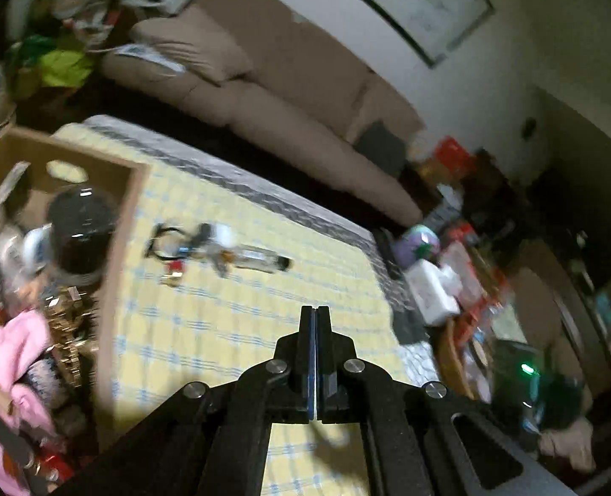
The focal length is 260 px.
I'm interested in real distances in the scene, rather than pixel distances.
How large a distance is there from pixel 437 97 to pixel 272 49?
1384 mm

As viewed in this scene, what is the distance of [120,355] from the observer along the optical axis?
19.7 centimetres

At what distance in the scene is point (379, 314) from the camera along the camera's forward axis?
1.728ft

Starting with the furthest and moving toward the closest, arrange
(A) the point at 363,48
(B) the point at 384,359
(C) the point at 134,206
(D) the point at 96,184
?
(A) the point at 363,48 → (B) the point at 384,359 → (D) the point at 96,184 → (C) the point at 134,206

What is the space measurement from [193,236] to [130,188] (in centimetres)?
12.1

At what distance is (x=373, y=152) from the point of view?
1.531 m

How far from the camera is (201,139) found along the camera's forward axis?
0.905 m

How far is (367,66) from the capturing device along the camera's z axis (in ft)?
4.428

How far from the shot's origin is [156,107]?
751 mm

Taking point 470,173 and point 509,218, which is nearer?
point 470,173

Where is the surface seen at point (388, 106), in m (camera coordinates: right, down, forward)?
(0.532, -0.916, 1.456)

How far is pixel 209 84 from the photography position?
31.83 inches

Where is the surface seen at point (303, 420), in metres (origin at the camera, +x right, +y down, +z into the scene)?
(-0.001, 0.050, 0.065)

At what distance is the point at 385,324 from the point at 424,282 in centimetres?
20.3

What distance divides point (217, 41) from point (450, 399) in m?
1.367

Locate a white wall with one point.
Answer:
(506,72)

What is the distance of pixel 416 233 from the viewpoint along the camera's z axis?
0.779 meters

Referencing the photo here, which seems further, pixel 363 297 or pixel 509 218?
pixel 509 218
